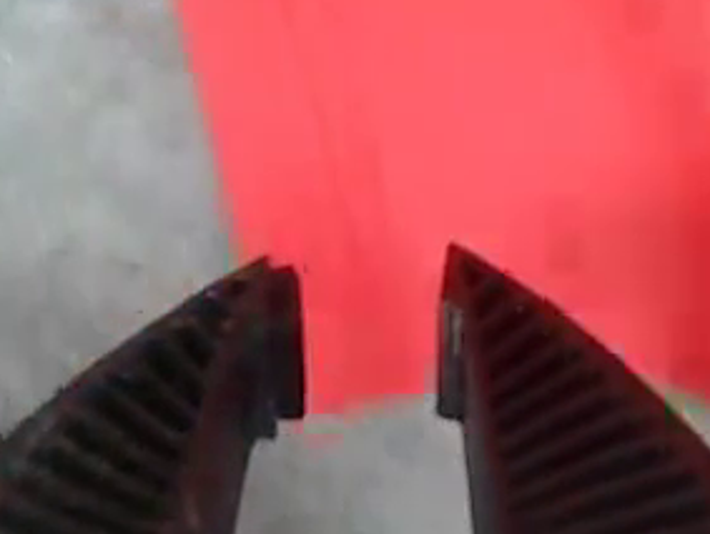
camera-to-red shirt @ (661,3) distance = 16.1 cm
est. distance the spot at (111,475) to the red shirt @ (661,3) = 10.6 cm
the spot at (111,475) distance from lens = 9.8 cm
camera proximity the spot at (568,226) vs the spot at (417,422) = The spot at (568,226)
